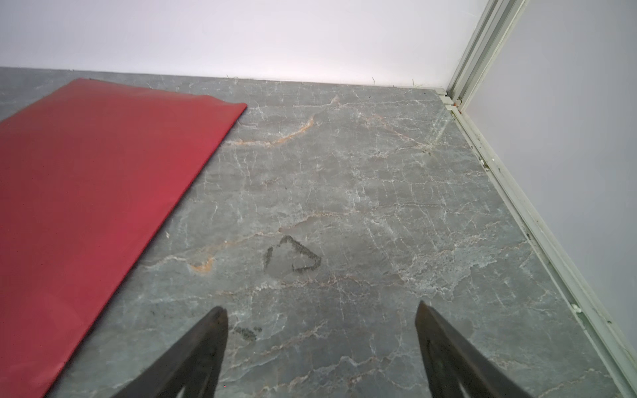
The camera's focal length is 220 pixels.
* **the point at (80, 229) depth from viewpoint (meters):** 0.199
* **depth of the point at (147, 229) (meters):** 0.200
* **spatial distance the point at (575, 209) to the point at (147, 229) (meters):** 0.429
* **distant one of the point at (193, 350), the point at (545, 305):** point at (545, 305)
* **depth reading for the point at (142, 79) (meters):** 0.353
